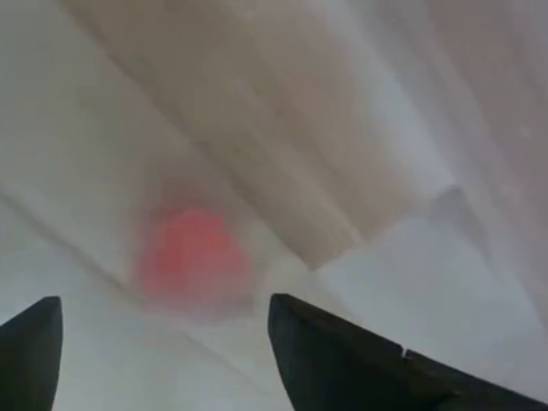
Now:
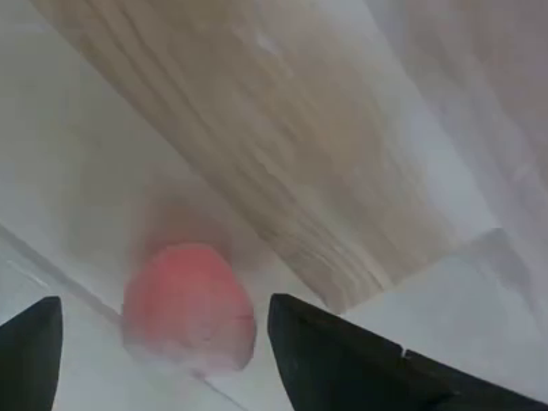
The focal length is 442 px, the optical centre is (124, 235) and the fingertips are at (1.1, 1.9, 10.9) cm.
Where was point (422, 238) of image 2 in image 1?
[389, 196]
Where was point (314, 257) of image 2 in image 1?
[291, 216]
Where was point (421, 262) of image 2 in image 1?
[388, 219]
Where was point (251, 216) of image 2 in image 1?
[237, 181]
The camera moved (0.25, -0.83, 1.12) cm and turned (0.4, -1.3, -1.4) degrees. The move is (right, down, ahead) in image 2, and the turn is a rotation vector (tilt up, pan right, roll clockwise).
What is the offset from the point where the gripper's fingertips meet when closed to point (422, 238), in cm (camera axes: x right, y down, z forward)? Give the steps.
Same point in image 1: (389, 196)
Lens distortion: small
With the camera's turn undone = (389, 196) rotated by (-0.4, 1.3, 1.4) degrees = (404, 205)
Disparity in y = 205 - 238 = -33 px
Pixels from centre = 205 - 235 = -30 px
Depth = (focal length * move down - pixels from centre * move ahead) / disparity = (442 * (-0.83) - (-30) * 1.12) / (-33) = (-366.86 - (-33.6)) / (-33) = -333.26 / (-33) = 10.1 cm
Right of the camera = (x - centre x) * depth / focal length = (422 - 124) * 10.1 / 442 = 6.8 cm
Down from the camera = (y - centre y) * depth / focal length = (238 - 235) * 10.1 / 442 = 0.1 cm
Offset = (right, down, depth) - fingertips = (6.8, 0.1, 10.1) - (1.1, 1.9, 10.9) = (5.7, -1.8, -0.8) cm
Would closing now pinch that exact spot? no
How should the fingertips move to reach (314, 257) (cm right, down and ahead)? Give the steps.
Same point in image 1: (291, 216)
Lens distortion: small
With the camera's turn undone = (291, 216) rotated by (-0.4, 1.3, 1.4) degrees = (303, 223)
Disparity in y = 223 - 257 = -34 px
Pixels from centre = 223 - 235 = -12 px
Depth = (focal length * move down - pixels from centre * move ahead) / disparity = (442 * (-0.83) - (-12) * 1.12) / (-34) = (-366.86 - (-13.44)) / (-34) = -353.42 / (-34) = 10.4 cm
Right of the camera = (x - centre x) * depth / focal length = (314 - 124) * 10.4 / 442 = 4.5 cm
Down from the camera = (y - centre y) * depth / focal length = (257 - 235) * 10.4 / 442 = 0.5 cm
Offset = (right, down, depth) - fingertips = (4.5, 0.5, 10.4) - (1.1, 1.9, 10.9) = (3.4, -1.4, -0.5) cm
Would closing now pinch that exact spot? maybe
